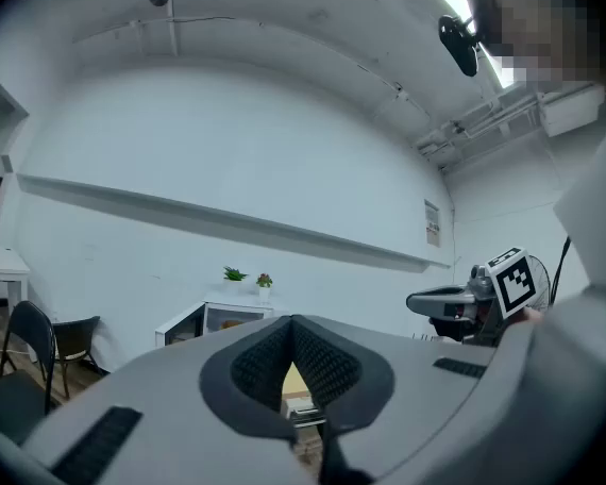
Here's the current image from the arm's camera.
Report the depth value at the distant microwave at pixel <229, 315>. Give it in m. Round it. Number only.
0.90

Of the two, pixel <219, 191> and pixel <365, 234>, which one is farther back?
pixel <365, 234>

I want the one farther from the camera, pixel <333, 300> or pixel <236, 222>.
pixel <333, 300>

What's the camera depth reading for pixel <335, 124> (m)? Round it. Number only.
1.33

